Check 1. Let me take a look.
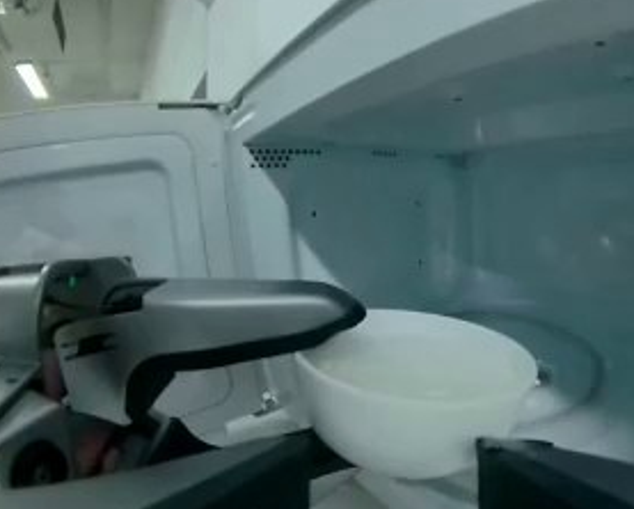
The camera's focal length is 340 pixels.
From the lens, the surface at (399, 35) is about 10 cm away.
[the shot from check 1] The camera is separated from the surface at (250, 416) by 26 cm.
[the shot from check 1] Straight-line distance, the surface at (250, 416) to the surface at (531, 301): 29 cm.
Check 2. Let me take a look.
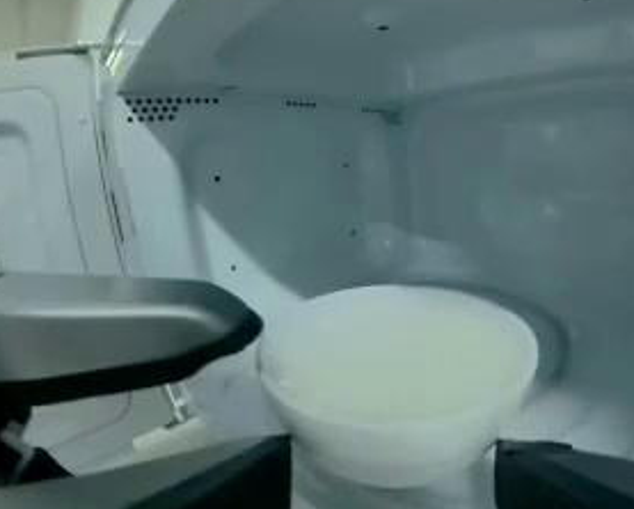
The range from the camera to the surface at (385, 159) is 33 cm.
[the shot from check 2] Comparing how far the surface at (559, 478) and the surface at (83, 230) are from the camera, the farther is the surface at (83, 230).
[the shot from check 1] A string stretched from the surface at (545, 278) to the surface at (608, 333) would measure 8 cm.
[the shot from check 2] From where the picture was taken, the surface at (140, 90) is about 18 cm away.
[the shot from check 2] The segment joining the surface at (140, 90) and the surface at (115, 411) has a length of 19 cm.
